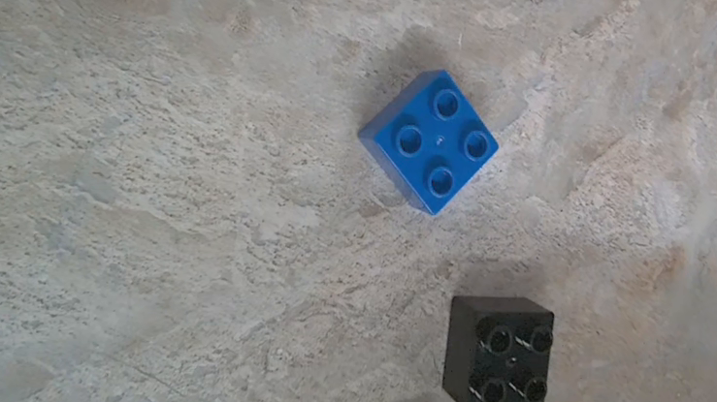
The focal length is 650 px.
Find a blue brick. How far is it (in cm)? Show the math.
Position in the image: (428, 139)
Endpoints: (394, 99), (469, 180)
Size in pixels = √((469 - 394)² + (180 - 99)²) = 110 px
True size ≈ 3.4 cm
Distance = focal length × true size / size in pixels = 650 × 3.4 / 110 = 20.1 cm
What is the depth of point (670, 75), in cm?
26.0
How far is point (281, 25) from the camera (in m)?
0.198
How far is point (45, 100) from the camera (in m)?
0.174
